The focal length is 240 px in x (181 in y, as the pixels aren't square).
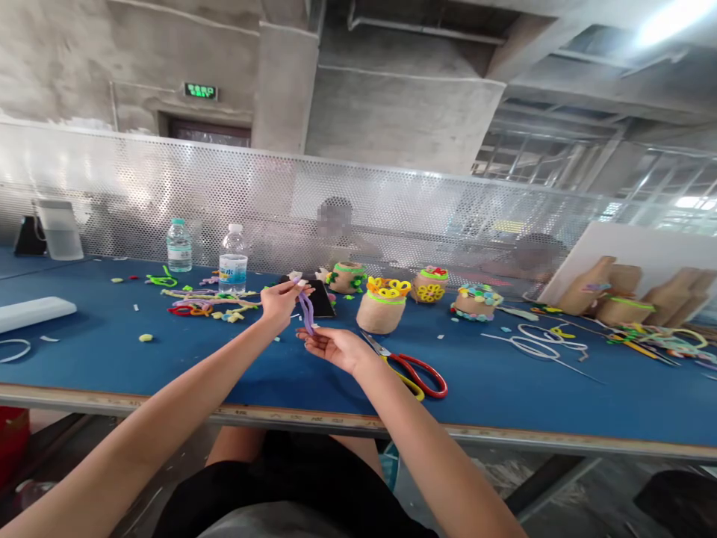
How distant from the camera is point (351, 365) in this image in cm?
33.3

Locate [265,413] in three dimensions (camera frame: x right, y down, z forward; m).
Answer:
(-0.118, 0.243, 0.279)

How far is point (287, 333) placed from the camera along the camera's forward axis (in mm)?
446

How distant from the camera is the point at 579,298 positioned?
3.032 feet

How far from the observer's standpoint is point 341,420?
0.977ft

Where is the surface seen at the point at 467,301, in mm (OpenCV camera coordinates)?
(289, 118, 703)

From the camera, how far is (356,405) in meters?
0.320

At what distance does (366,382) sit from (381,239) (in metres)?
1.334

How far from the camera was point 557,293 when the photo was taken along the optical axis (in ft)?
3.302

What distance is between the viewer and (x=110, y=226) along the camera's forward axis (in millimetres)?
677

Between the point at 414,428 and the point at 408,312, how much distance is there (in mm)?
440

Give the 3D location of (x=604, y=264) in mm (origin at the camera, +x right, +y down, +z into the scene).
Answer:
(766, -19, 898)

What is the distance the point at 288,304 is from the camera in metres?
0.383

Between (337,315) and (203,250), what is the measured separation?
1.976 ft

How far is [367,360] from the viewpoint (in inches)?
13.06

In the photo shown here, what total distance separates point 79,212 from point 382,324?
1.039 meters

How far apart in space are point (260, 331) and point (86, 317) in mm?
369

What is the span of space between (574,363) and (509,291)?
0.636m
